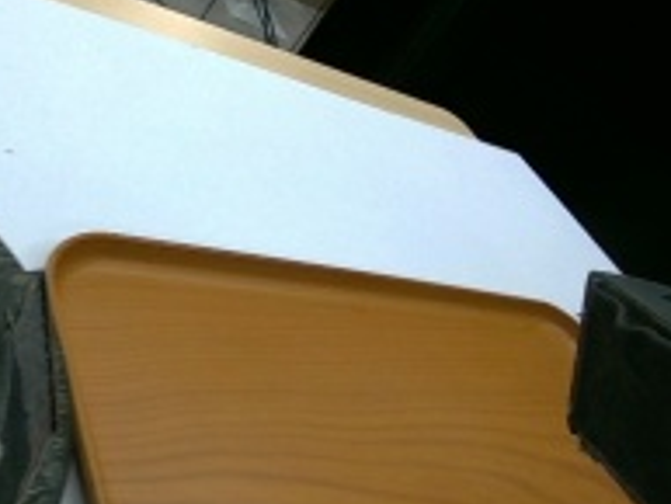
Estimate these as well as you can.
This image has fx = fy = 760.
Estimate the camera's range to pixel 213,269.
Answer:
approx. 0.341 meters
Where along the depth axis is pixel 519,502, counting from the camera?
Answer:
approx. 0.351 meters
Which has the larger depth value, pixel 60,203 or pixel 227,196?
Answer:
pixel 227,196
depth from camera for pixel 481,387
Answer:
approx. 0.406 meters
camera to pixel 345,495 distance pls
Answer:
approx. 0.288 meters
What's the range from the camera to pixel 304,453?
Answer:
approx. 0.290 meters
Any idea how far pixel 304,453 is from pixel 481,387?
Answer:
approx. 0.146 meters
